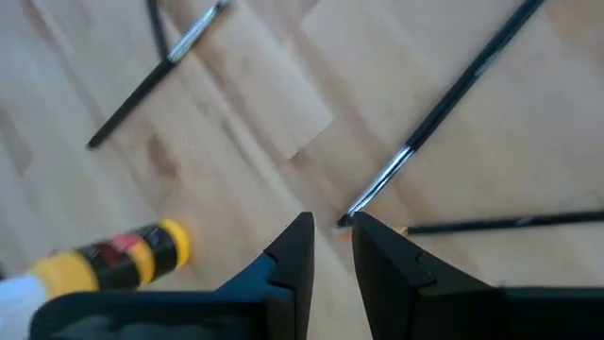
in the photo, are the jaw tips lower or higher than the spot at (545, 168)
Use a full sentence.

The jaw tips are lower in the photo.

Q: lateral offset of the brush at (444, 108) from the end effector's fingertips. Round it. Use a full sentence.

The side-to-side move that centers the gripper on the brush at (444, 108) is 5 cm right.

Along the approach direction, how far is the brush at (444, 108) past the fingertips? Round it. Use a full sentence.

The forward distance from the fingertips along the tool axis to the brush at (444, 108) is 4 cm.

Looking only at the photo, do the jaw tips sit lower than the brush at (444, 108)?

Yes.

